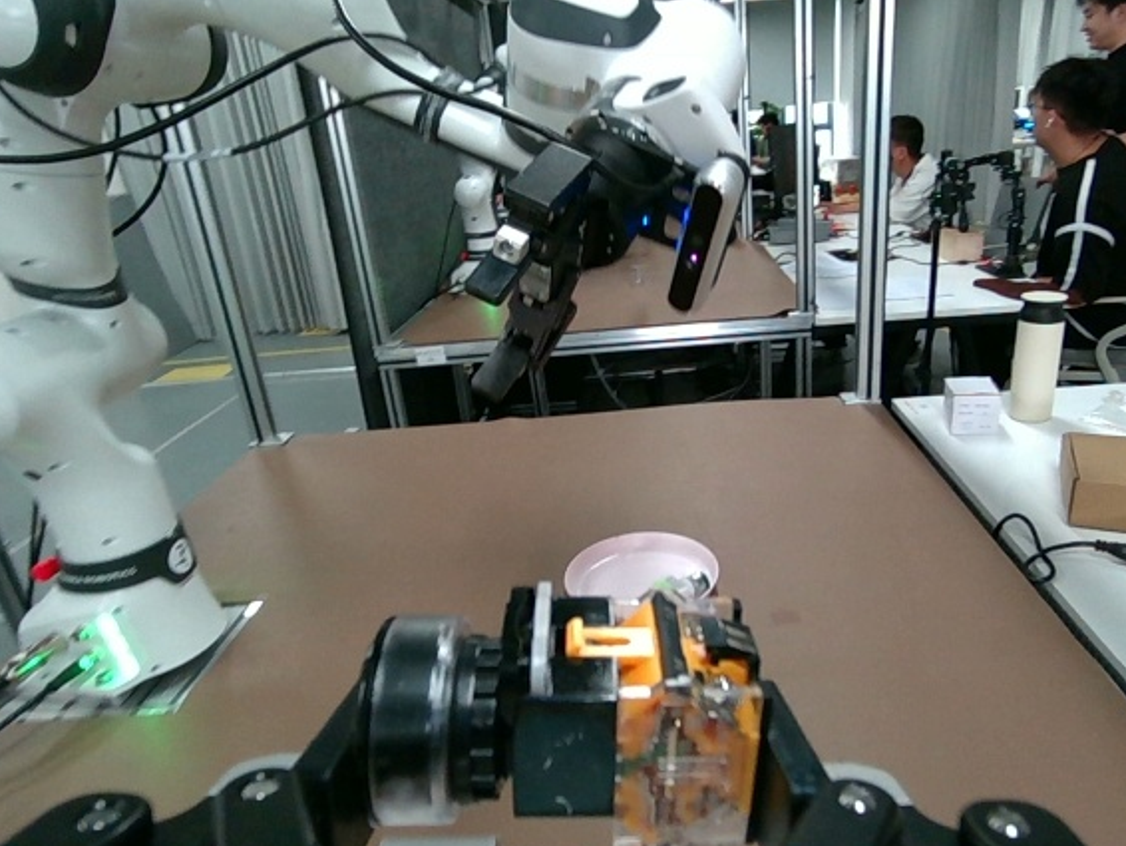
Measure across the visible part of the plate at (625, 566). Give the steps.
Actual span ≈ 18.3 cm
Edge pixels: (569, 565), (717, 565)
Span in pixels = 717 − 569 = 148 px
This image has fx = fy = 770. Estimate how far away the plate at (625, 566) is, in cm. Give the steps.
Distance = focal length × actual span ÷ span in pixels = 770 × 18.3 ÷ 148 = 95.2 cm
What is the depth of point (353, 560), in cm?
103.8
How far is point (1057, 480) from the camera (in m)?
1.102
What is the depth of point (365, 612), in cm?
92.4
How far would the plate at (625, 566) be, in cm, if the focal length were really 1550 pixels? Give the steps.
Distance = focal length × actual span ÷ span in pixels = 1550 × 18.3 ÷ 148 = 191.7 cm
